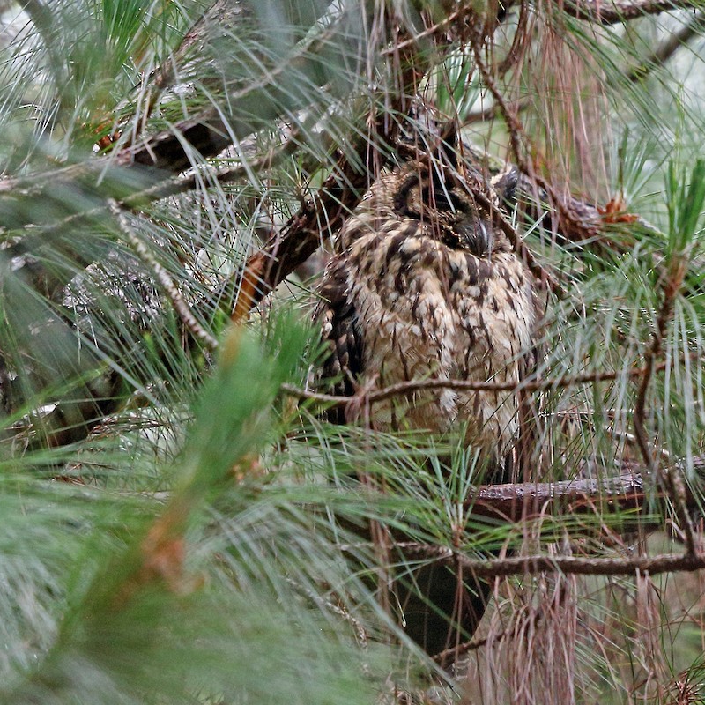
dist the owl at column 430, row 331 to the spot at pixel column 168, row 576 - 58.4 cm
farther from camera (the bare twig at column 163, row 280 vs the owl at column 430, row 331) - the owl
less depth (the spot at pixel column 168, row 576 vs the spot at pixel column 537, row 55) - the spot at pixel column 168, row 576
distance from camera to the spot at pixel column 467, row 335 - 132.6 cm
